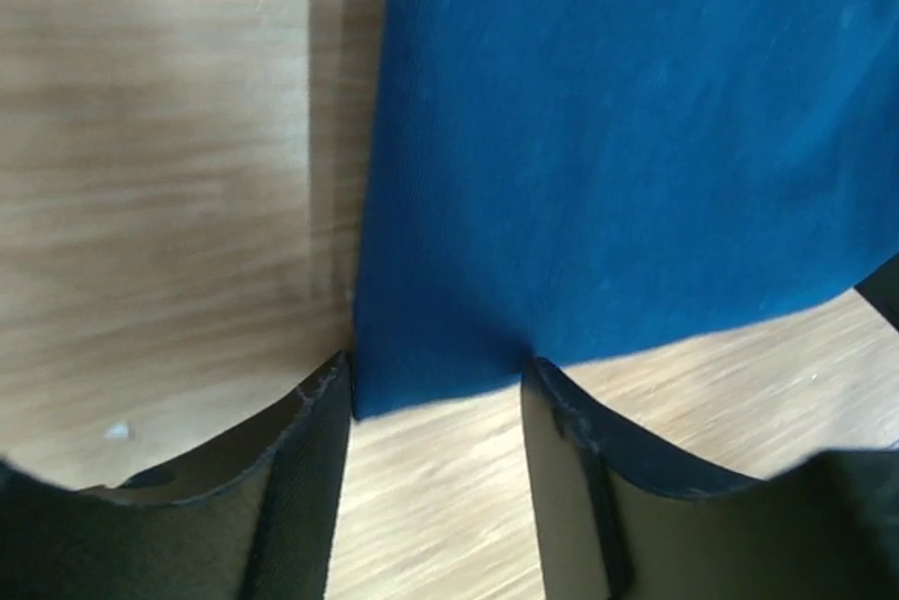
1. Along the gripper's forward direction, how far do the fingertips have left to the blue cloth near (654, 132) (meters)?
0.057 m
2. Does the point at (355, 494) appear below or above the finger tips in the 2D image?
below
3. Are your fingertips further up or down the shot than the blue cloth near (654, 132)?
down
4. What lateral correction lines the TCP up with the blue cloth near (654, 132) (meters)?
right 0.059 m
